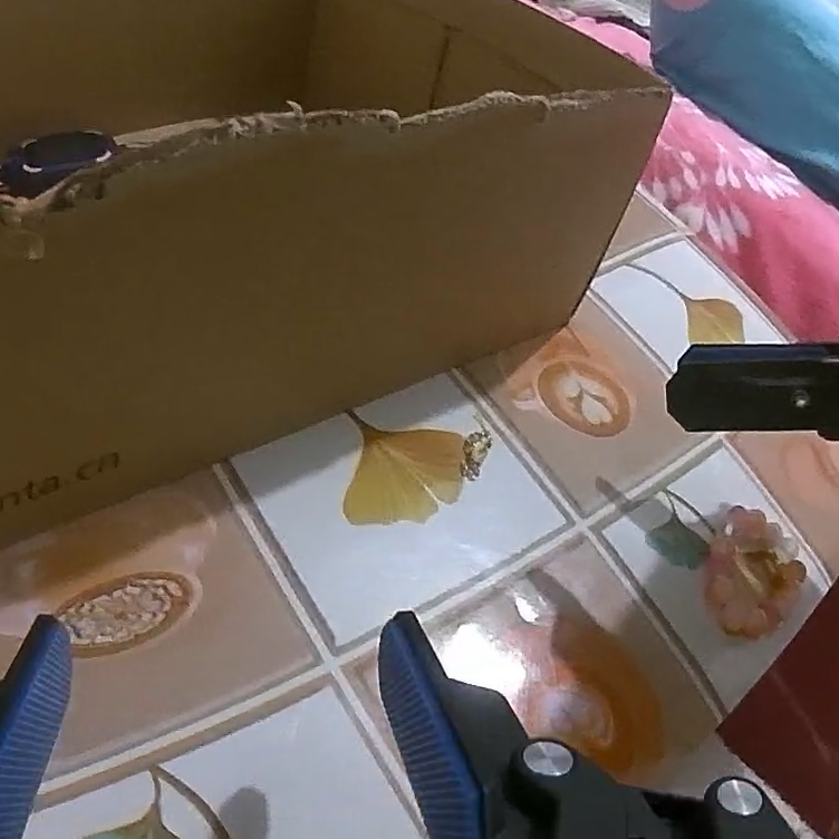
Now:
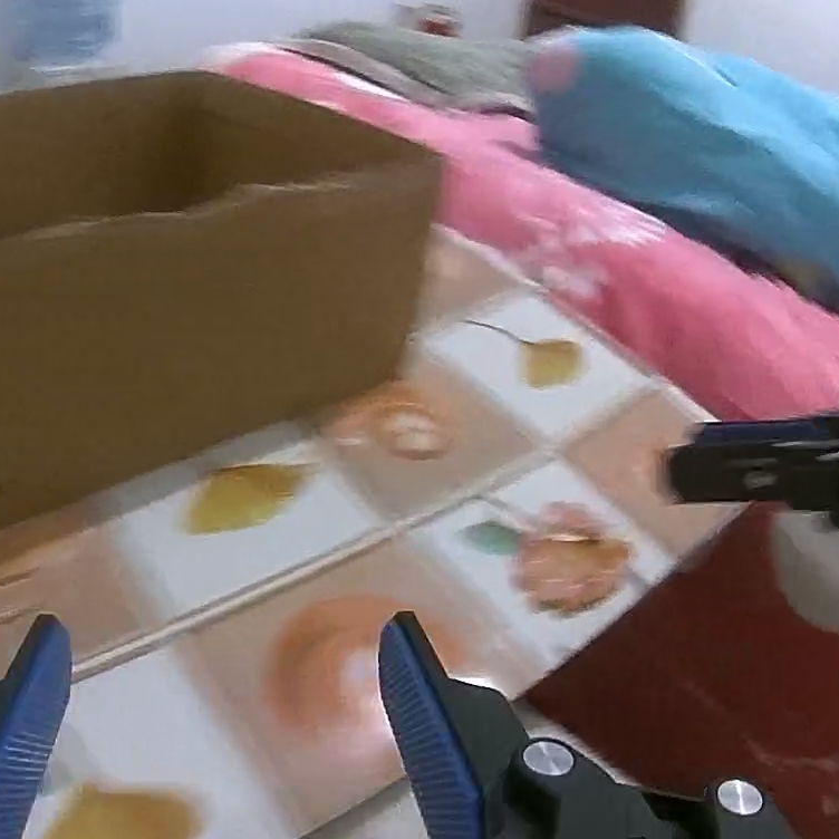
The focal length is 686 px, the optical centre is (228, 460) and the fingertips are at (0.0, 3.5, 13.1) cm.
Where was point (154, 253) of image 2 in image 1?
[343, 167]
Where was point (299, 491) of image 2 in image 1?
[470, 470]
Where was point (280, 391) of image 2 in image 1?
[443, 336]
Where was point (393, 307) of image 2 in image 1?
[588, 246]
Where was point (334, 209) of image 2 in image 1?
[556, 127]
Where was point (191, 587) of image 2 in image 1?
[356, 599]
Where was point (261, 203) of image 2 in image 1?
[481, 113]
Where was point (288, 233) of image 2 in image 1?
[493, 151]
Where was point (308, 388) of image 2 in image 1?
[473, 335]
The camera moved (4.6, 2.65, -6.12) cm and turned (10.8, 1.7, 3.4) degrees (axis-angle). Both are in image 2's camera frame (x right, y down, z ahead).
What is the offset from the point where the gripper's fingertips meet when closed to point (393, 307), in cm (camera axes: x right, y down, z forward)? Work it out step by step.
In image 1: (588, 246)
Lens distortion: too large to triangulate
Estimated depth ≈ 29.7 cm
Right of the camera ≈ 7.4 cm
Down from the camera ≈ -6.9 cm
Offset = (right, down, depth) - fingertips = (7.4, -6.9, 29.7) - (0.0, 3.5, 13.1) = (7.4, -10.4, 16.6) cm
Is that point where the fingertips would close? no
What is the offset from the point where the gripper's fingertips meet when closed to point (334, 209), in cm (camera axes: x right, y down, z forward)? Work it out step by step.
In image 1: (556, 127)
Lens distortion: too large to triangulate
Estimated depth ≈ 24.2 cm
Right of the camera ≈ 3.9 cm
Down from the camera ≈ -9.4 cm
Offset = (right, down, depth) - fingertips = (3.9, -9.4, 24.2) - (0.0, 3.5, 13.1) = (3.9, -12.9, 11.1) cm
Is that point where the fingertips would close? no
